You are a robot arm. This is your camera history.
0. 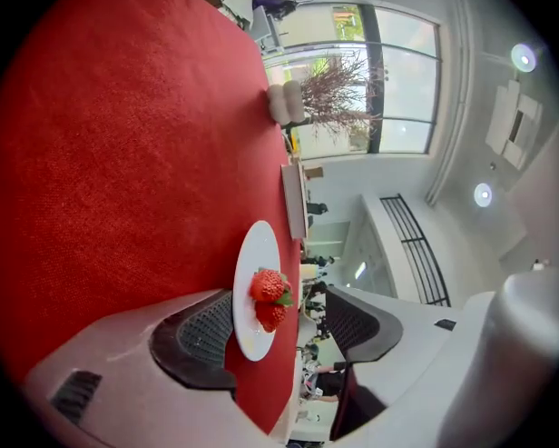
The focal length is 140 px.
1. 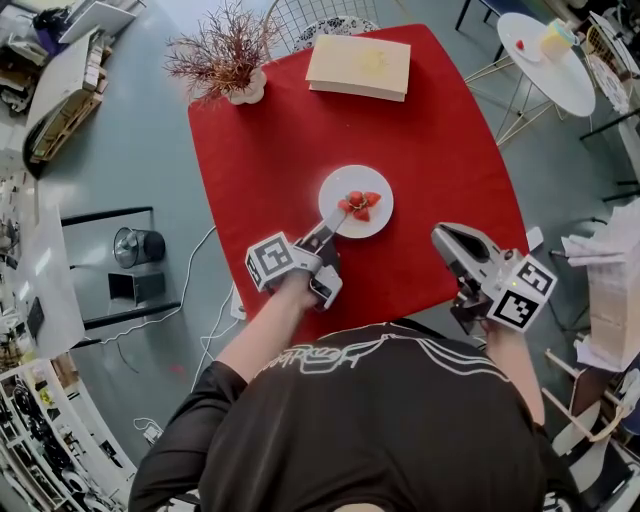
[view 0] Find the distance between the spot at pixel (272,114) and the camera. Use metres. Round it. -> Estimated at 0.3 m.
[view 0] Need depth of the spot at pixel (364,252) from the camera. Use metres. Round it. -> Roughly 4.4 m from the viewpoint.
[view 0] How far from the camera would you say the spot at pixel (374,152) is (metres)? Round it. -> Maybe 3.0 m.
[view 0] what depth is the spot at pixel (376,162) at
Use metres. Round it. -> 3.0 m, roughly.
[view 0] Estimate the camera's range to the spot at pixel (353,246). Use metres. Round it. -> Roughly 5.7 m from the viewpoint.
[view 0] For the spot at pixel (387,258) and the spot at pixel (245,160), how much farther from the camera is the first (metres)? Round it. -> 2.3 m behind.
